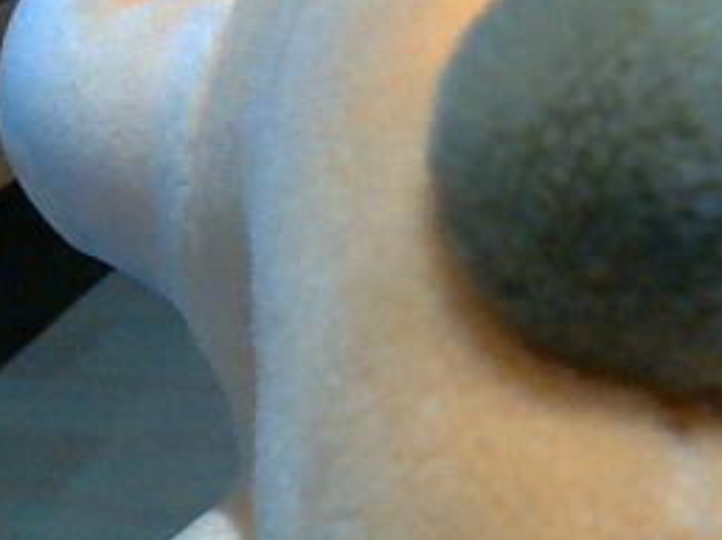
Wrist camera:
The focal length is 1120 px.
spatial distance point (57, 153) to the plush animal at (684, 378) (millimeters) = 96
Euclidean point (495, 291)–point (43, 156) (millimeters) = 90
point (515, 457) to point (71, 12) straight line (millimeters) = 106
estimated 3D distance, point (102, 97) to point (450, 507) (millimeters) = 83
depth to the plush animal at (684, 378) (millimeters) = 65
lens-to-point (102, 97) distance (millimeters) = 135
